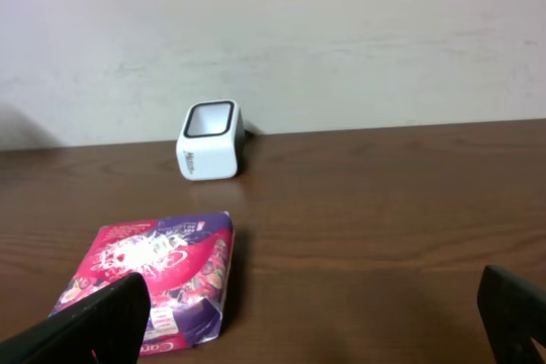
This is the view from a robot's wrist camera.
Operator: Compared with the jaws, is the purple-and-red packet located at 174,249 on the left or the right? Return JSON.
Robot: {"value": "left"}
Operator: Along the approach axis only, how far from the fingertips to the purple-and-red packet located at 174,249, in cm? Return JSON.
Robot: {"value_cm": 15.4}
